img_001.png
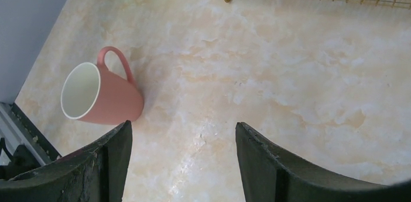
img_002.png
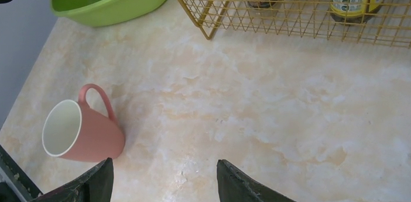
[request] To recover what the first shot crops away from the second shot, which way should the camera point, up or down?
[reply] up
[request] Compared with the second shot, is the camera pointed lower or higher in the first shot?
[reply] lower
